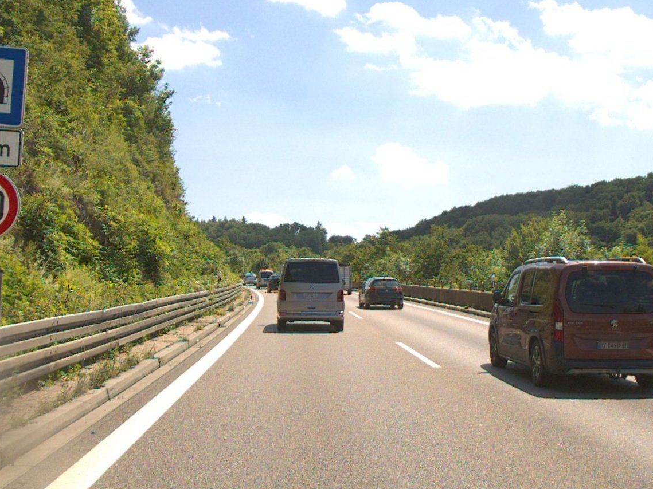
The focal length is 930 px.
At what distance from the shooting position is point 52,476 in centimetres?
697

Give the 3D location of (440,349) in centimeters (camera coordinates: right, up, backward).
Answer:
(241, -212, -1947)

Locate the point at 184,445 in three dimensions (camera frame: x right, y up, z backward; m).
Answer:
(-1.27, -1.72, -8.24)

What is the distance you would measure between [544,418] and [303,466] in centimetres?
374

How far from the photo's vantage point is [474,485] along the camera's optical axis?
6.80m

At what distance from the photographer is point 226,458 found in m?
7.79

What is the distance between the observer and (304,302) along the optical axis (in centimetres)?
2461

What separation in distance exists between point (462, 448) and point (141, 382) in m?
6.10

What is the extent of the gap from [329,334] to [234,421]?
1429cm

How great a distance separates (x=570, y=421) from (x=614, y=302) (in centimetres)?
286

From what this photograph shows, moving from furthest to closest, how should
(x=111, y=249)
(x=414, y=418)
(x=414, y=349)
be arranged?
(x=111, y=249), (x=414, y=349), (x=414, y=418)

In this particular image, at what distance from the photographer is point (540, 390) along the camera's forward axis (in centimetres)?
1267

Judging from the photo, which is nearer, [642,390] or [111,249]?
[642,390]

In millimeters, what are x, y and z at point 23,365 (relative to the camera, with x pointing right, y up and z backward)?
(-3087, -1180, -9432)

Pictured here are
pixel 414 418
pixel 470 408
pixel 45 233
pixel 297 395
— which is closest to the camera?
pixel 414 418

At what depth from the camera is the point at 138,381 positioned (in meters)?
13.1

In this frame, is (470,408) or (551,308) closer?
(470,408)

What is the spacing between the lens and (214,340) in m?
21.1

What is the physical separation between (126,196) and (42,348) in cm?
2387

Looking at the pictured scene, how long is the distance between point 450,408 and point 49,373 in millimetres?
4700

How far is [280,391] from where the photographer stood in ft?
39.7

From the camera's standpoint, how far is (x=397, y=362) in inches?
649

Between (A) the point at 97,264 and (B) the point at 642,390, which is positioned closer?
(B) the point at 642,390
